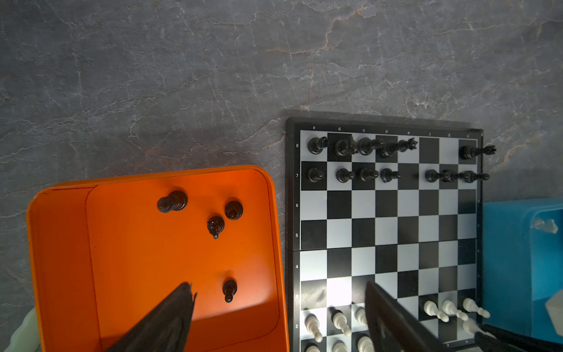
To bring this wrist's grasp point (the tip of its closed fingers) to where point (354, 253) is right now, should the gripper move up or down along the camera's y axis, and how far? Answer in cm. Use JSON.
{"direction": "down", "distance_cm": 3.2}

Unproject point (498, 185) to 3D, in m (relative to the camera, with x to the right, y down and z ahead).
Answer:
(0.335, 0.009, 0.301)

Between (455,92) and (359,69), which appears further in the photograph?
(455,92)

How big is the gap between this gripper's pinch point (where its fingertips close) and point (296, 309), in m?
0.157

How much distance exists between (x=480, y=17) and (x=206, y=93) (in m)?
0.409

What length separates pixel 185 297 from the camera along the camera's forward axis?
3.40 inches

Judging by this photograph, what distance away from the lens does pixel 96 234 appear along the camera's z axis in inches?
7.79

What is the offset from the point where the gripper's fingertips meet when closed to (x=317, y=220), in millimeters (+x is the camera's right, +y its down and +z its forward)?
(44, -7, 134)

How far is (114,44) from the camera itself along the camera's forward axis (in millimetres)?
203

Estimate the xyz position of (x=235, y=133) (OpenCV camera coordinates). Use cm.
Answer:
(-5.1, -4.9, 22.6)

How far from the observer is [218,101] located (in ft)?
0.731

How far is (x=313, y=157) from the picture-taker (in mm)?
227

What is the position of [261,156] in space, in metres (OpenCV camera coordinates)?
(-0.022, -0.025, 0.232)

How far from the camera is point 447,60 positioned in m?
0.282

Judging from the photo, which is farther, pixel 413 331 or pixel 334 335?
pixel 334 335

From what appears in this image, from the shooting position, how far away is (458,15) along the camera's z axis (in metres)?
0.285

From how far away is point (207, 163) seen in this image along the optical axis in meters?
0.221

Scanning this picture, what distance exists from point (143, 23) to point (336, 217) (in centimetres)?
28.9

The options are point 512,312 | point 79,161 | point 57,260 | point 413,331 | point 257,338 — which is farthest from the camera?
point 512,312

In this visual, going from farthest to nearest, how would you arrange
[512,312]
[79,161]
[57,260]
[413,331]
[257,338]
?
[512,312], [257,338], [79,161], [57,260], [413,331]

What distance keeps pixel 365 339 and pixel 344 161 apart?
0.652 feet

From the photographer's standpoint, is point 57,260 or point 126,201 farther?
point 126,201

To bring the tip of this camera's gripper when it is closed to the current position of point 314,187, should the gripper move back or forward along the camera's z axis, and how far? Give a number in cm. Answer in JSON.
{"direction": "forward", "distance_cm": 13.4}

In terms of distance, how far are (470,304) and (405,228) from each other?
13.7 centimetres

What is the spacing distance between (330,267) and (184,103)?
0.240 metres

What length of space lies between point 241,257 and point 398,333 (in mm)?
181

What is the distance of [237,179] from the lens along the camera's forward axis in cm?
22.2
